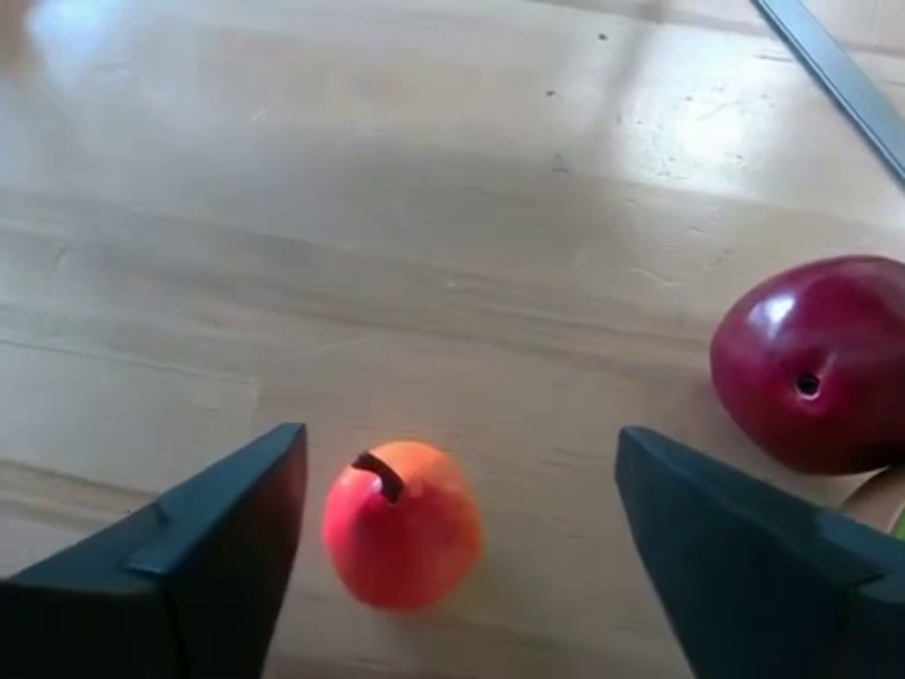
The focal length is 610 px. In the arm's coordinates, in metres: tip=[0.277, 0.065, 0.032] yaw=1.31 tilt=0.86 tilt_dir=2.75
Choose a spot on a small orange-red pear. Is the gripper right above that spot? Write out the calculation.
Small orange-red pear: pixel (398, 525)
Going straight down, the gripper lands at: (446, 472)
Gap right in the picture ~ -0.010 m
Gap up in the picture ~ -0.012 m
Picture right, in the arm's axes = (cos(yaw), sin(yaw)) = (cos(1.31), sin(1.31)) = (0.258, 0.966)
Picture up, in the arm's axes = (-sin(yaw), cos(yaw)) = (-0.966, 0.258)
Move = gap right * picture right + gap up * picture up = -0.010 * (0.258, 0.966) + (-0.012) * (-0.966, 0.258) = (0.009, -0.013) m
Target = tip + move = (0.277, 0.065) + (0.009, -0.013) = (0.286, 0.052) m
Distance to move = sqrt(0.009**2 + (-0.013)**2) = 0.016 m
Lined up (within 0.02 m)? 0.016 < 0.02, so yes
